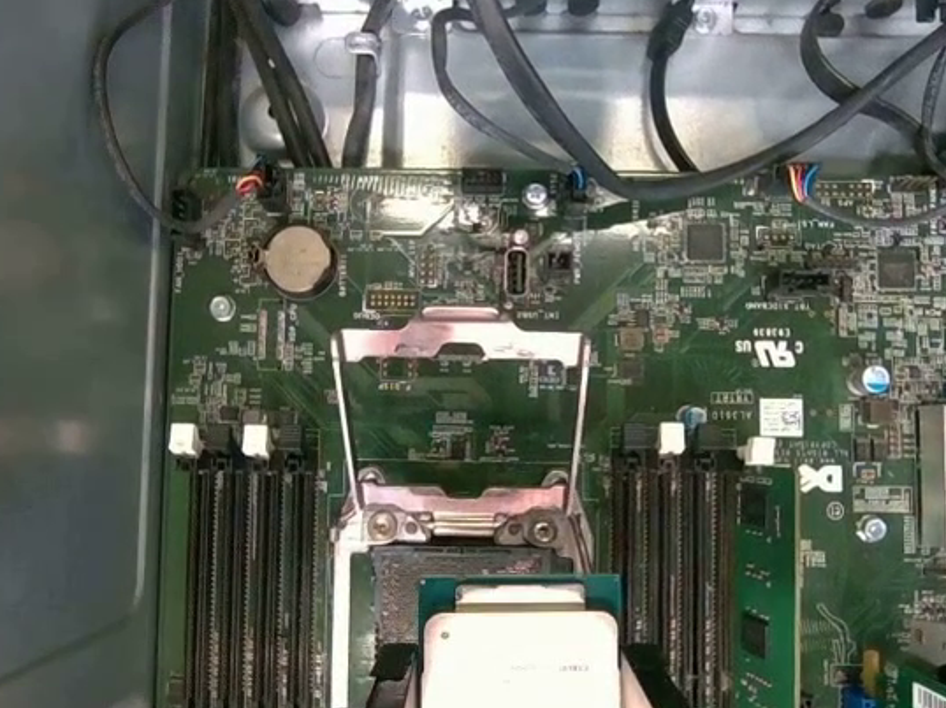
left or right: which way does the cpu cover at <461, 339> go to reach the coin battery?
1) right
2) left
2
Does the coin battery measure less than 1cm in width?
1) Yes
2) No
2
